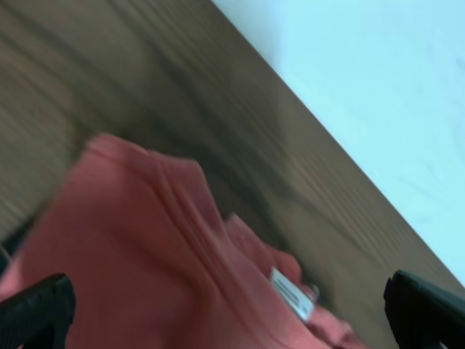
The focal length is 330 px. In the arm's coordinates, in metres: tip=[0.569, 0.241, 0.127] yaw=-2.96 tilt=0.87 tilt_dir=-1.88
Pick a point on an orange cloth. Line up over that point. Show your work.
Orange cloth: at (165, 267)
Going straight down, the gripper lands at: (130, 277)
Error right in the image ≈ 0.020 m
Error up in the image ≈ 0.007 m
Image right, in the arm's axes = (cos(yaw), sin(yaw)) = (cos(-2.96), sin(-2.96)) = (-0.984, -0.181)
Image up, in the arm's axes = (-sin(yaw), cos(yaw)) = (0.181, -0.984)
Move = error right × image right + error up × image up = 0.020 × (-0.984, -0.181) + 0.007 × (0.181, -0.984) = (-0.018, -0.011) m
Goal = tip + move = (0.569, 0.241) + (-0.018, -0.011) = (0.551, 0.230) m
Length of the move = √((-0.018)² + (-0.011)²) = 0.021 m
Lined up before moving (within 0.02 m)? 0.021 ≥ 0.02, so no
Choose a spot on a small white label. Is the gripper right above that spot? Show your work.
Small white label: at (304, 309)
Going straight down, the gripper lands at: (130, 277)
Error right in the image ≈ 0.087 m
Error up in the image ≈ -0.016 m
Image right, in the arm's axes = (cos(yaw), sin(yaw)) = (cos(-2.96), sin(-2.96)) = (-0.984, -0.181)
Image up, in the arm's axes = (-sin(yaw), cos(yaw)) = (0.181, -0.984)
Move = error right × image right + error up × image up = 0.087 × (-0.984, -0.181) + (-0.016) × (0.181, -0.984) = (-0.089, 0.000) m
Goal = tip + move = (0.569, 0.241) + (-0.089, 0.000) = (0.480, 0.241) m
Length of the move = √((-0.089)² + 0.000²) = 0.089 m
Lined up (within 0.02 m)? 0.089 ≥ 0.02, so no
